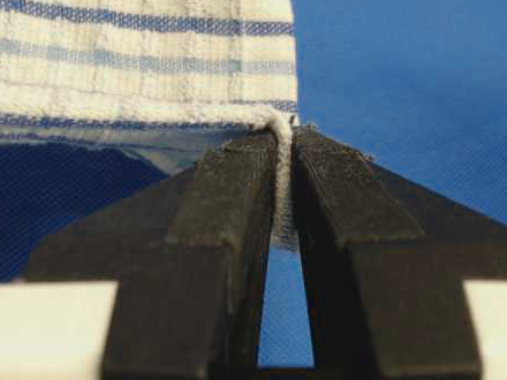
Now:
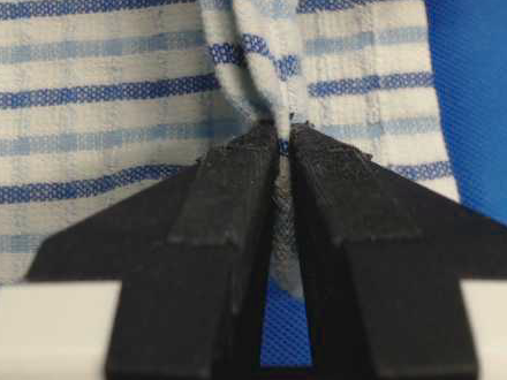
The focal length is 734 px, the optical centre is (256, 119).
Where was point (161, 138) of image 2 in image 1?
out of view
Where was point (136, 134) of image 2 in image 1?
out of view
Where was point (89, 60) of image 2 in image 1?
out of view
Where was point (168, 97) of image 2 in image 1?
out of view
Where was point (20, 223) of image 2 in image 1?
out of view
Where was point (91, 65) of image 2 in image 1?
out of view
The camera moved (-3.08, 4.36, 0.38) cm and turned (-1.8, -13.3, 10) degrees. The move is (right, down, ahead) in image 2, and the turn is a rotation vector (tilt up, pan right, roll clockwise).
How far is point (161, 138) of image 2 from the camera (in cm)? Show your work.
Match in image 1: out of view, so can't triangulate
Estimated depth ≈ 18.0 cm
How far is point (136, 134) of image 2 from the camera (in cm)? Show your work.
Match in image 1: out of view, so can't triangulate
Estimated depth ≈ 18.0 cm
